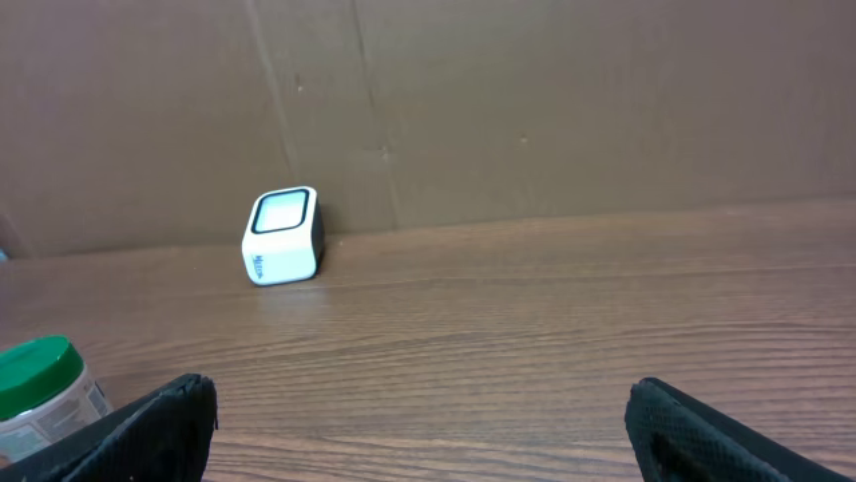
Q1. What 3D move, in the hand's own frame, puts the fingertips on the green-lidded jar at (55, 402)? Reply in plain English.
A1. 275 millimeters to the left, 171 millimeters down and 166 millimeters forward from the fingertips.

